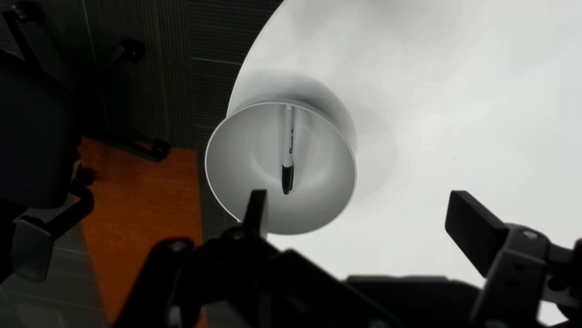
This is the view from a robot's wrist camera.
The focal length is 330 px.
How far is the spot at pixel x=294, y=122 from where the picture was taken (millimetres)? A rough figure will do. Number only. 386
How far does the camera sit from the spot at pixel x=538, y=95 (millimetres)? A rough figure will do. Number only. 360
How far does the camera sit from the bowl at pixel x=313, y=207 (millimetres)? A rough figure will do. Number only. 429
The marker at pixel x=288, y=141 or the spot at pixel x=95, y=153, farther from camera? spot at pixel x=95, y=153
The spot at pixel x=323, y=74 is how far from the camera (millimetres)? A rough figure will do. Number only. 381
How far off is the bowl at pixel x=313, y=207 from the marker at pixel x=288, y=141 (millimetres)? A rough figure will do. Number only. 94
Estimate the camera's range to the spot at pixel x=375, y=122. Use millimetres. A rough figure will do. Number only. 400
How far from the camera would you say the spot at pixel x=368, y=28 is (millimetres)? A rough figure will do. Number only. 351
